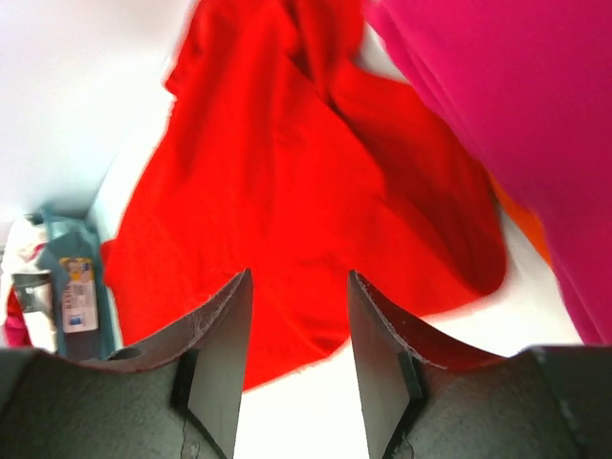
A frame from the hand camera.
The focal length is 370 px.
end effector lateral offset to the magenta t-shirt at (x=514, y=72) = 7.3 centimeters to the right
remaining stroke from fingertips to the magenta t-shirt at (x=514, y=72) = 3.9 centimeters
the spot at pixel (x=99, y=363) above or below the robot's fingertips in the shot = below
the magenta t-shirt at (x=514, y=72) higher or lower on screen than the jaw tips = higher
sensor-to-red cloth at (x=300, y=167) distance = 26.6 centimeters
